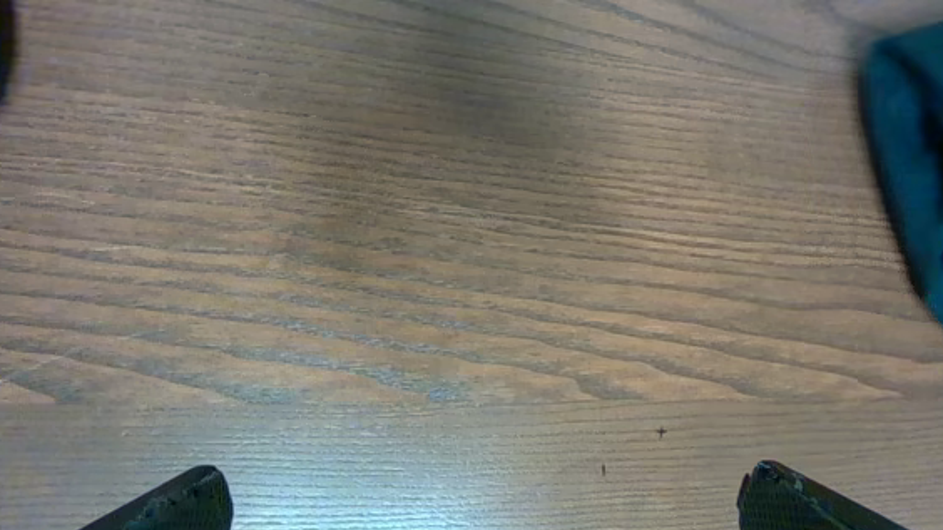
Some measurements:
How far does the fabric located at [942, 69] sit to either side of the jaws? Roughly is fine.
=> 28 centimeters to the right.
How far from the camera would you say the fabric located at [942, 69] is? Roughly is fine.
=> About 33 centimeters.
Gripper frame: the fabric located at [942, 69]'s up/down offset from the tool axis? Roughly is fine.
=> 5 centimeters up.
